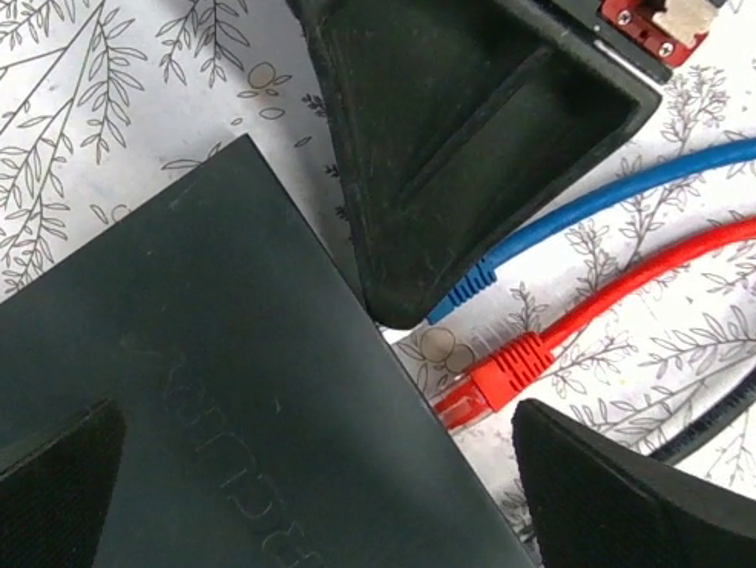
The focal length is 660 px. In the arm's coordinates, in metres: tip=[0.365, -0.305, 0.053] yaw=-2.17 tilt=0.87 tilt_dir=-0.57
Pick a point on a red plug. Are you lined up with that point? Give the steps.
Red plug: pixel (505, 373)
Going straight down, the gripper lands at: (322, 399)
Offset right in the image ~ 0.049 m
Offset up in the image ~ 0.006 m
Image right, in the arm's axes = (cos(yaw), sin(yaw)) = (cos(-2.17), sin(-2.17)) = (-0.564, -0.826)
Image up, in the arm's axes = (-sin(yaw), cos(yaw)) = (0.826, -0.564)
Move = offset right * image right + offset up * image up = 0.049 * (-0.564, -0.826) + 0.006 * (0.826, -0.564) = (-0.023, -0.044) m
Target = tip + move = (0.365, -0.305) + (-0.023, -0.044) = (0.342, -0.349) m
Length of the move = sqrt((-0.023)**2 + (-0.044)**2) = 0.050 m
Lined up (within 0.02 m)? 0.050 >= 0.02, so no
